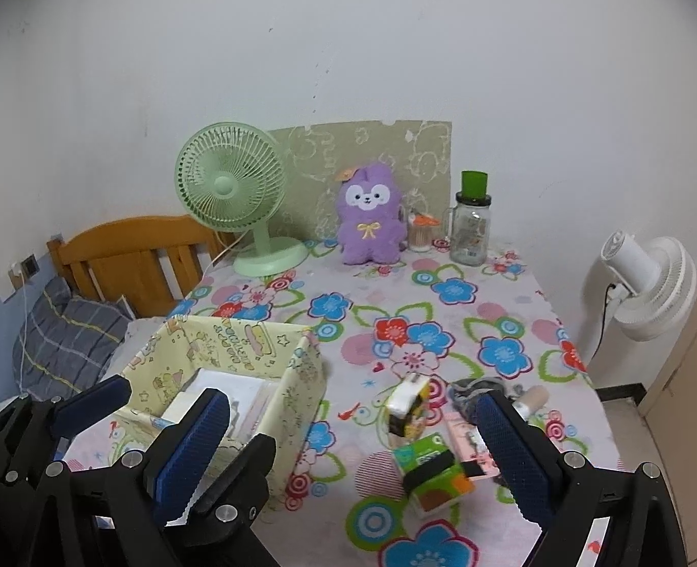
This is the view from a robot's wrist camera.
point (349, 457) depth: 0.284 meters.
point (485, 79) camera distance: 0.535 meters.
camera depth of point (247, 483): 0.087 meters.
